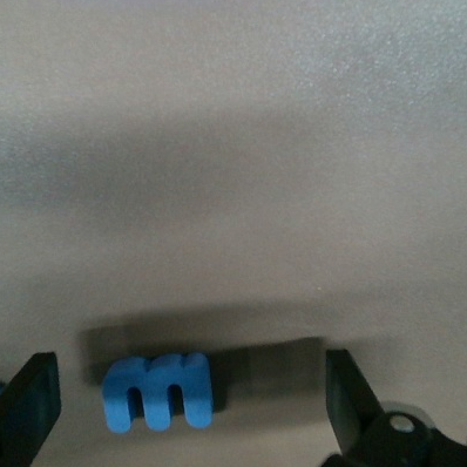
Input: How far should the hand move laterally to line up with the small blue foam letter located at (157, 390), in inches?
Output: Should be 0.4 in left.
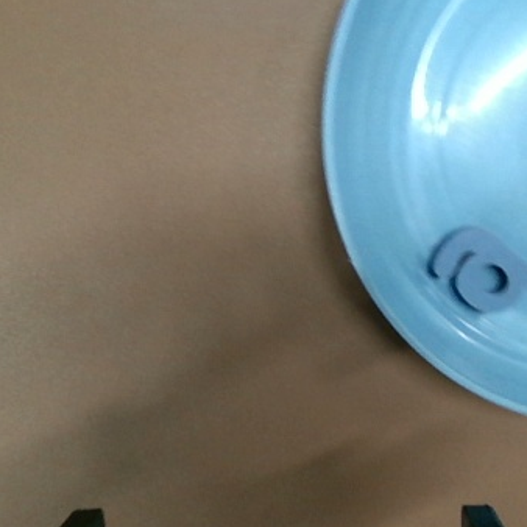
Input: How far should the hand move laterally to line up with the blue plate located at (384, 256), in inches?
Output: Should be 1.2 in right.
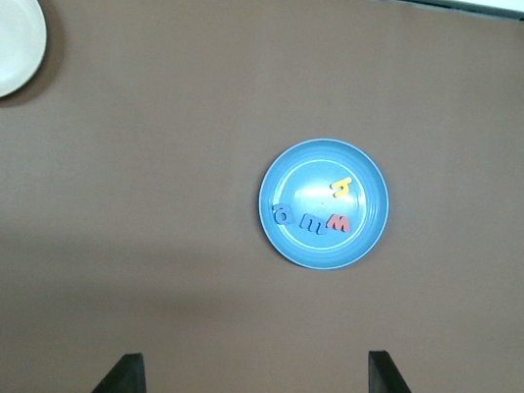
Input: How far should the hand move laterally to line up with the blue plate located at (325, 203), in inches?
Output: Should be 3.2 in right.
